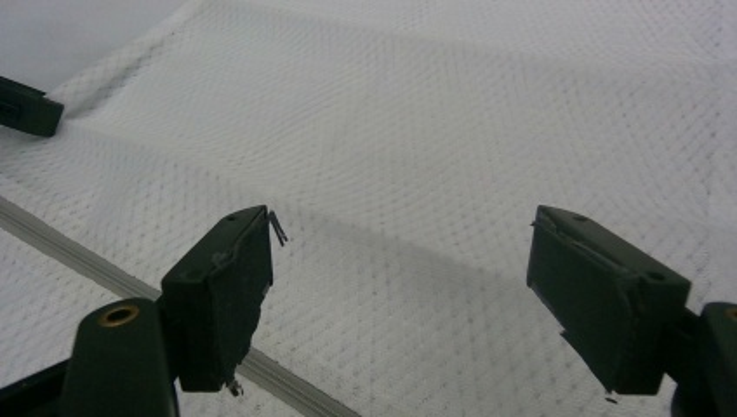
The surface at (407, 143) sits 222 millimeters from the camera.
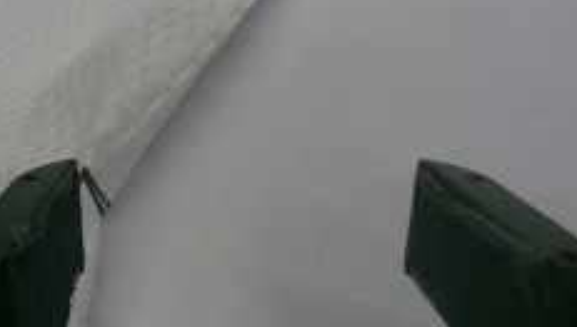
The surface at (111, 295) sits 153 millimeters from the camera.
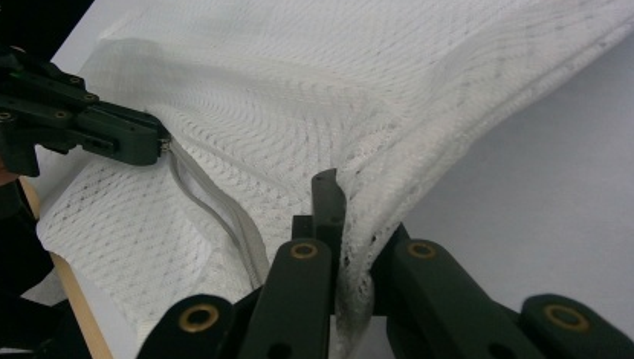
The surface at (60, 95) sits 187 millimeters from the camera.
